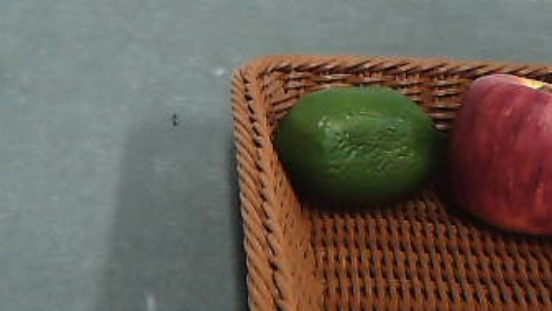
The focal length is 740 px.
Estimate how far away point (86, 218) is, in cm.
38.2
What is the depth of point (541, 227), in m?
0.335
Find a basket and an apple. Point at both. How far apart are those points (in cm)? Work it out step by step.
Basket: at (344, 278), depth ~ 32.6 cm
Apple: at (534, 147), depth ~ 32.1 cm
Gap in the image plane ~ 9.9 cm
Depth gap = 32.6 - 32.1 = 0.5 cm
Total distance = sqrt(gap in the image plane**2 + depth gap**2) = sqrt(9.9**2 + 0.5**2) = 9.9 cm
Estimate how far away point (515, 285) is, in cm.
32.7
